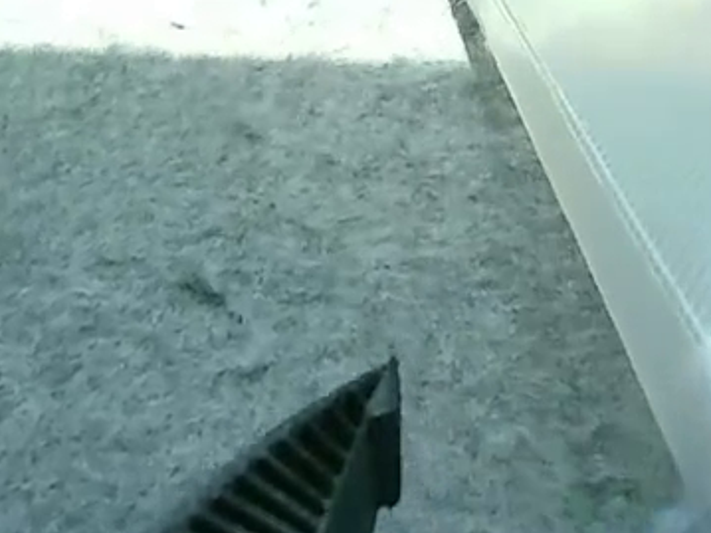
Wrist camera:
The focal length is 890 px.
> The spot at pixel (448,133) to the spot at pixel (248,213), how far?
A. 0.058 m
B. 0.036 m
C. 0.022 m
A. 0.058 m
> Distance of the spot at pixel (161,474) relative to the spot at pixel (258,456)?
A. 0.023 m
B. 0.011 m
C. 0.047 m
D. 0.096 m
D. 0.096 m
> When you look at this photo, can you tell me which of the two, the spot at pixel (258,456) or the spot at pixel (500,64), is positioned farther away from the camera that took it?
A. the spot at pixel (258,456)
B. the spot at pixel (500,64)
B. the spot at pixel (500,64)
> Is the spot at pixel (539,258) at a shallower depth than the spot at pixel (117,84)?
A. No
B. Yes
B. Yes
> how far away is the spot at pixel (161,474) from the camera in this shot
A. 0.366 m
B. 0.200 m
C. 0.667 m
D. 0.110 m
B. 0.200 m
> What's the z-distance of the spot at pixel (448,133) from the camera?
A. 0.056 m
B. 0.117 m
C. 0.243 m
C. 0.243 m
> How far is the spot at pixel (248,213) from where the picture was taken?
A. 0.336 m
B. 0.237 m
C. 0.167 m
D. 0.117 m
B. 0.237 m
